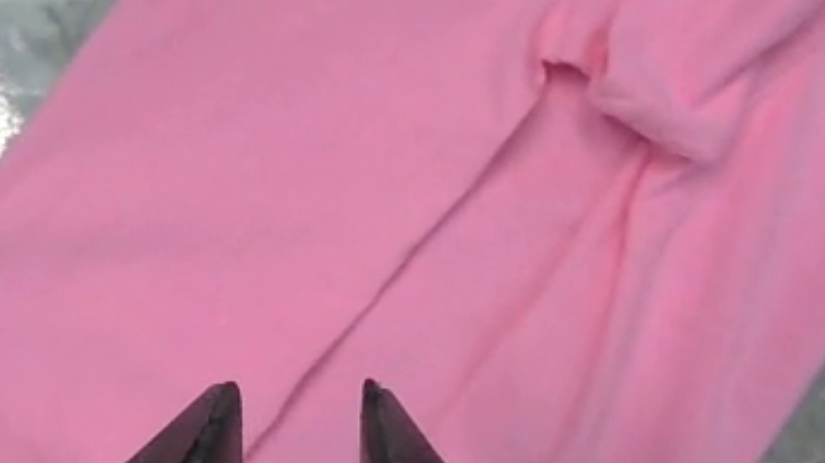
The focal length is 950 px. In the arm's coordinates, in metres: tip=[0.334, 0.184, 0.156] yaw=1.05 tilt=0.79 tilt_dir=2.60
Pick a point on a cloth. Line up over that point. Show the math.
Cloth: at (555, 58)
Where the gripper would land: (310, 314)
Offset right in the image ≈ 0.073 m
Offset up in the image ≈ 0.078 m
Image right, in the arm's axes = (cos(yaw), sin(yaw)) = (cos(1.05), sin(1.05)) = (0.498, 0.867)
Image up, in the arm's axes = (-sin(yaw), cos(yaw)) = (-0.867, 0.498)
Move = offset right * image right + offset up * image up = 0.073 * (0.498, 0.867) + 0.078 * (-0.867, 0.498) = (-0.031, 0.102) m
Target = tip + move = (0.334, 0.184) + (-0.031, 0.102) = (0.303, 0.286) m
Distance to move = sqrt((-0.031)^2 + 0.102^2) = 0.107 m
Lined up before moving (within 0.02 m)? 0.107 >= 0.02, so no
